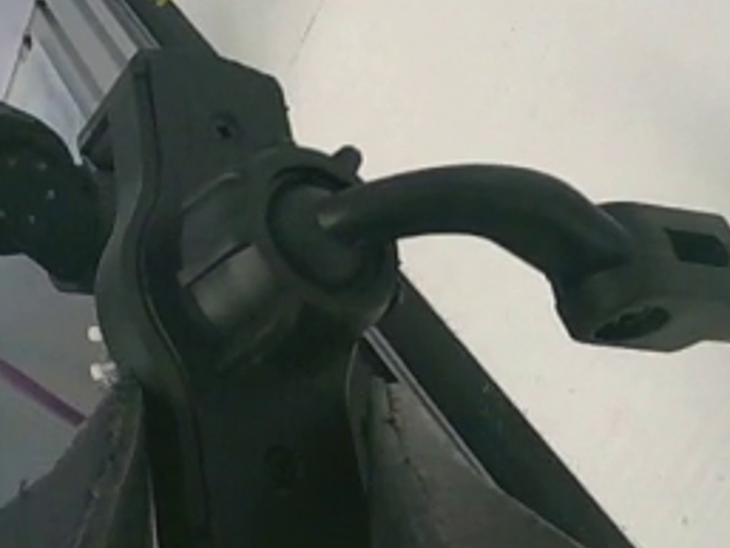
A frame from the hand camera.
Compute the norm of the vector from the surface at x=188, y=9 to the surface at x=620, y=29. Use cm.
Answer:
30.1
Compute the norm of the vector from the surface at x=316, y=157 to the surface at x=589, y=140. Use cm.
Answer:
24.6
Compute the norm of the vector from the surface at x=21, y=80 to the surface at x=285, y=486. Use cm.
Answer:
71.6
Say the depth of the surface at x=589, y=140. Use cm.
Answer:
36.6
